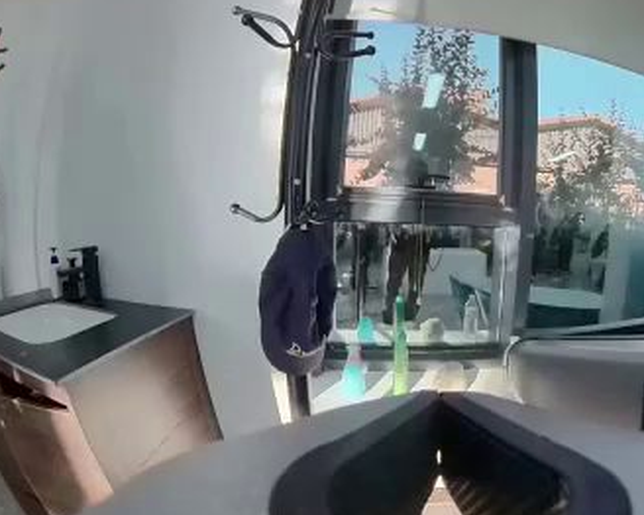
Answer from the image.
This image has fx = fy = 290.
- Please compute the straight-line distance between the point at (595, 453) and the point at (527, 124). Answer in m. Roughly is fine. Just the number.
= 1.13
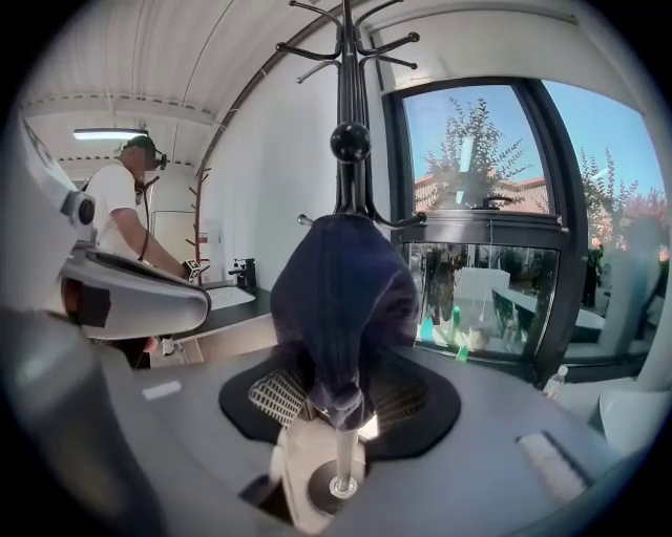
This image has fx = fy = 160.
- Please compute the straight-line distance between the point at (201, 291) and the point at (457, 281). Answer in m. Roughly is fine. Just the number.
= 0.84
